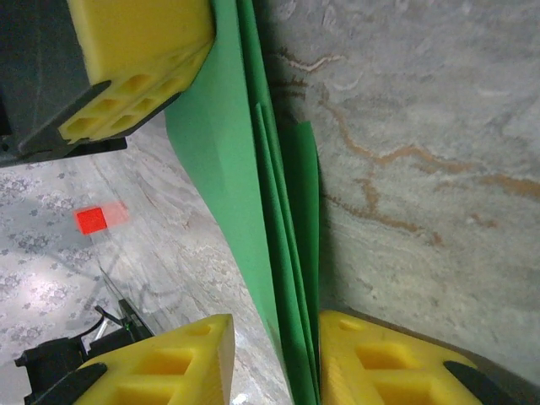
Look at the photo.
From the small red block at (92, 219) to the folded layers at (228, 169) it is 0.393 metres.
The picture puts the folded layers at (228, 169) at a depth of 0.107 metres.
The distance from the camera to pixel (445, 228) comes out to 0.066 metres.
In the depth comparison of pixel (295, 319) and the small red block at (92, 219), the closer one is pixel (295, 319).
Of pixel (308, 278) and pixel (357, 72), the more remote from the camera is pixel (308, 278).
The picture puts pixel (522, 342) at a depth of 0.061 metres.
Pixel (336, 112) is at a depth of 0.079 metres.
